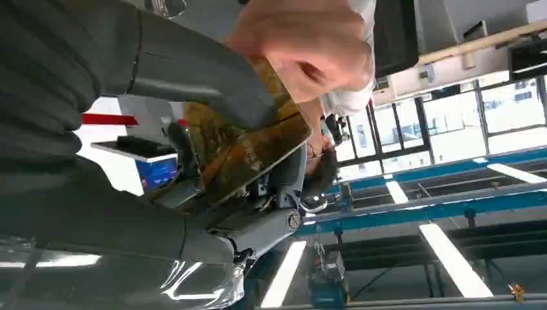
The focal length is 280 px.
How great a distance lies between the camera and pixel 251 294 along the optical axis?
331.9cm

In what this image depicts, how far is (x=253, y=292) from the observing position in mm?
3373

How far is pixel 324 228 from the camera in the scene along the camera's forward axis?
475.0 centimetres
